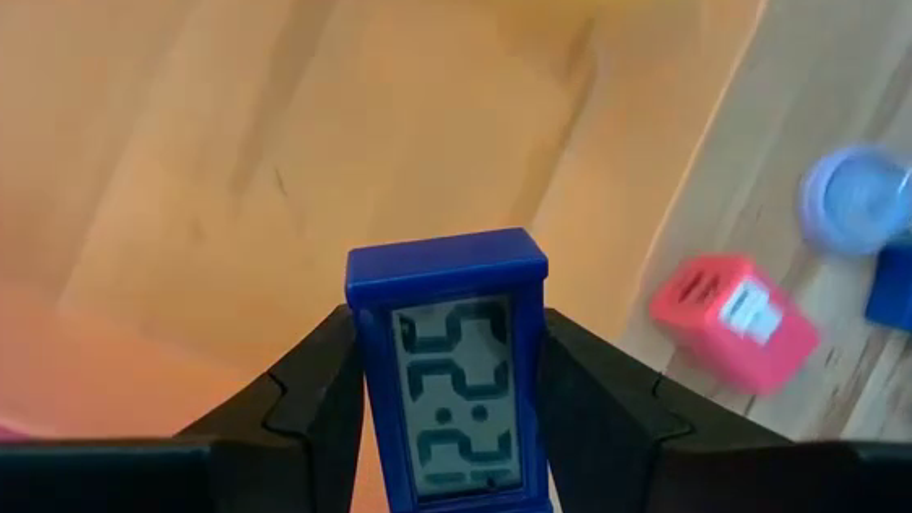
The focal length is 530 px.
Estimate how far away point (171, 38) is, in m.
0.181
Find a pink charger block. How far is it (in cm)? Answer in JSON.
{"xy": [729, 317], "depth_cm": 17.7}
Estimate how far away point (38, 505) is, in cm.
3.6
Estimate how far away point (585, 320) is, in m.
0.206
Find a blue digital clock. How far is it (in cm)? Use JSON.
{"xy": [445, 294], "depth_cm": 8.7}
